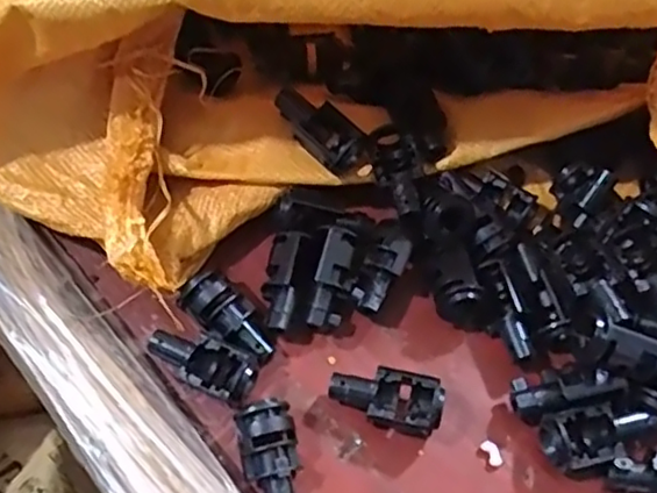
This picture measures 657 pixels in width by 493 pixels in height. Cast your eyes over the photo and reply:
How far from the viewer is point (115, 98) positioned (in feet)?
1.216

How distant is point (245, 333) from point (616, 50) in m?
0.264

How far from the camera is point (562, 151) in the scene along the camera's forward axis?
0.409m

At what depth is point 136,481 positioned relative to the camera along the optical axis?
0.310 metres

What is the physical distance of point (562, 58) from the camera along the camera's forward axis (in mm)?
403

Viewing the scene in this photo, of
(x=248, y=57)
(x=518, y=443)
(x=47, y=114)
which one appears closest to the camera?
(x=518, y=443)

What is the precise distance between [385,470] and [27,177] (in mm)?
232

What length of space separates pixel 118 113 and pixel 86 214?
2.24 inches

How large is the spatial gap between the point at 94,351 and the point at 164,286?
0.045 metres

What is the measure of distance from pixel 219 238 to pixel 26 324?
4.05 inches

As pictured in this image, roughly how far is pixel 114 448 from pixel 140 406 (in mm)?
22

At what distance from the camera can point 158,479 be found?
310 millimetres

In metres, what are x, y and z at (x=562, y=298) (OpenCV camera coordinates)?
(0.115, 0.026, 0.348)

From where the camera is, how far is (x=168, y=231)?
356mm

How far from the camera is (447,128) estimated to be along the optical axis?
394mm

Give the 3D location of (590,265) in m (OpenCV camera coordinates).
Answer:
(0.131, 0.010, 0.353)

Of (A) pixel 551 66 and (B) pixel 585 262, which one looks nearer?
(B) pixel 585 262

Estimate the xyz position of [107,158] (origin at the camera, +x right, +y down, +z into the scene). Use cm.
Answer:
(-11.5, -4.6, 36.5)

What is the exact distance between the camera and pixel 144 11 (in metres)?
0.305

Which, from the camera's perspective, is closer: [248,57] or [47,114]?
[47,114]

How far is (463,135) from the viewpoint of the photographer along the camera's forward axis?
1.284 ft

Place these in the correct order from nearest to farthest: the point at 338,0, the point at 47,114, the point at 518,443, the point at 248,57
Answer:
the point at 338,0
the point at 518,443
the point at 47,114
the point at 248,57

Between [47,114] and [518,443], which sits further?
[47,114]
